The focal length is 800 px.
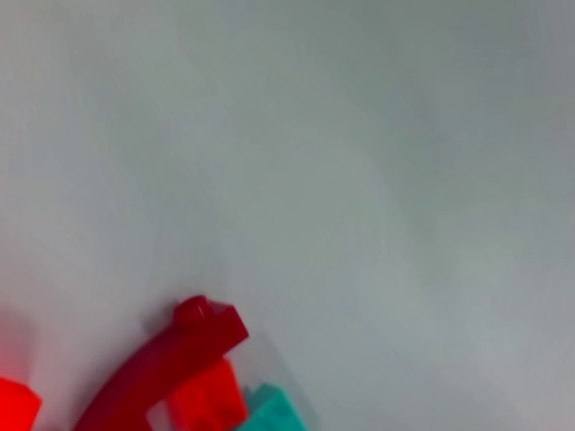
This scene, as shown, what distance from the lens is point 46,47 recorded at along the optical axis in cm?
18.4

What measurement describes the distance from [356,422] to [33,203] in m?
0.108

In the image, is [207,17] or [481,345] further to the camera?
[481,345]

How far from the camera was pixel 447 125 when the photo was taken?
0.243 m

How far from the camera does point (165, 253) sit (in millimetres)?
199

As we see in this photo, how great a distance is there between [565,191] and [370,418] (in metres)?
0.101

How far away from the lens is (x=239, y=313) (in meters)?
0.194

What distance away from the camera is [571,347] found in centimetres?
26.9

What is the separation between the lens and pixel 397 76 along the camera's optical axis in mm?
234

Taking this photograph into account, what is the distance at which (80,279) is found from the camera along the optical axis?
188mm

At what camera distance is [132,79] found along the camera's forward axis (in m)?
0.194

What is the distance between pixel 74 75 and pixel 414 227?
0.353 feet

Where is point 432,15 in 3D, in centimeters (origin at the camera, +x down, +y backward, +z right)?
(-6.0, -24.1, 4.3)

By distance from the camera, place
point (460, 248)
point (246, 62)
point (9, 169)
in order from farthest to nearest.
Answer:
point (460, 248), point (246, 62), point (9, 169)

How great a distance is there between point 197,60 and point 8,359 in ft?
0.281

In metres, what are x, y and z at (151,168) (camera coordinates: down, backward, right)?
(-0.012, -0.197, -0.034)

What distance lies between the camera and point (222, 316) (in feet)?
0.631

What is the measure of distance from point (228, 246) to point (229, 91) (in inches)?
1.61

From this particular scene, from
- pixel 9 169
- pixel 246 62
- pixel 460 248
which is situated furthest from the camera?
pixel 460 248

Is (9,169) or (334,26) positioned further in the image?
(334,26)

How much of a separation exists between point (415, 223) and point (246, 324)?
0.061 metres

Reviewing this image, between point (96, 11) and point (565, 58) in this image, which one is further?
point (565, 58)

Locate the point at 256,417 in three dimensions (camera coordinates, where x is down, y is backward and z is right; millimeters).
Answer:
(50, -200, -8)
